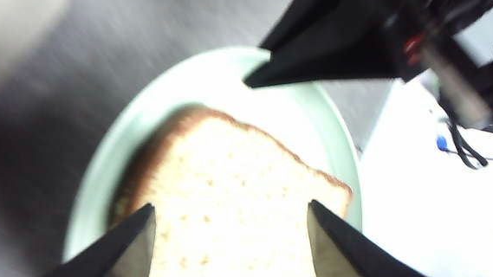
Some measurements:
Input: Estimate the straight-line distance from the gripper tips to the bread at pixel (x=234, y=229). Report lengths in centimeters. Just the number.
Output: 6.6
